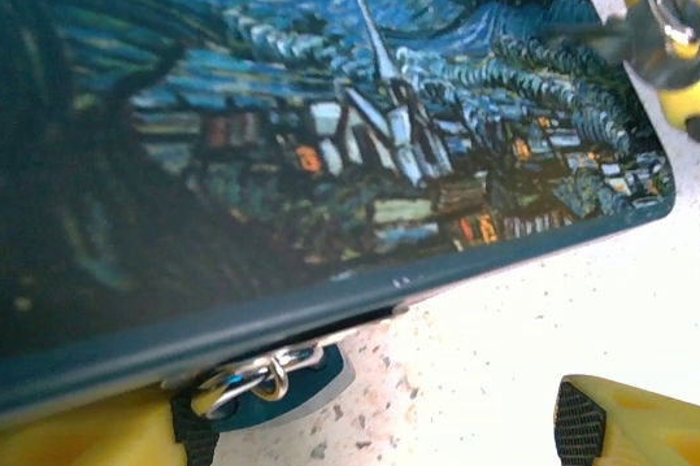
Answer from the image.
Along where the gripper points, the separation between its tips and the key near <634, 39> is 9 millimetres.
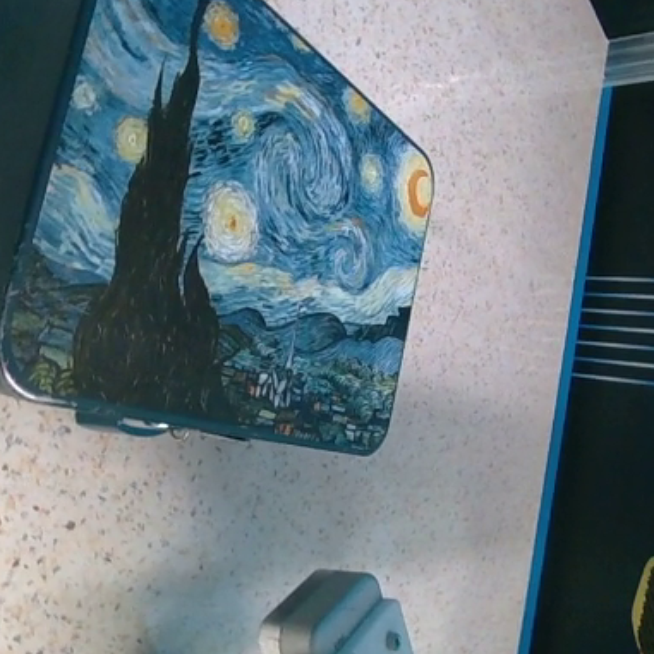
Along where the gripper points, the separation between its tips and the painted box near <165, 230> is 104 millimetres.
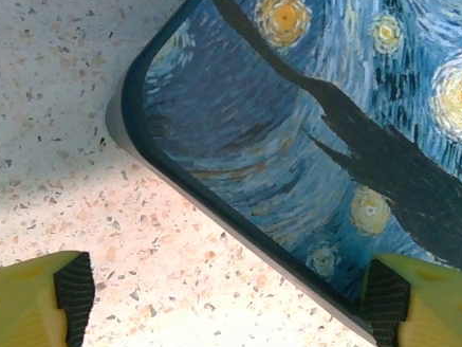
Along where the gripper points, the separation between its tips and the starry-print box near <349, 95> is 22 millimetres.
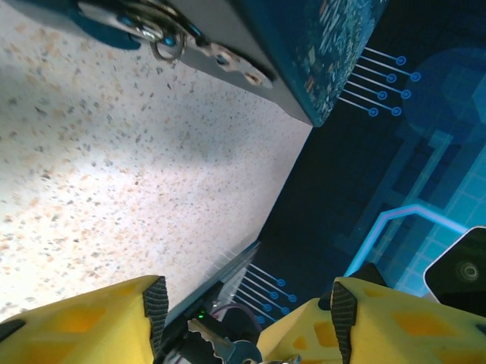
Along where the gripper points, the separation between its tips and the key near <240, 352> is 162 millimetres.
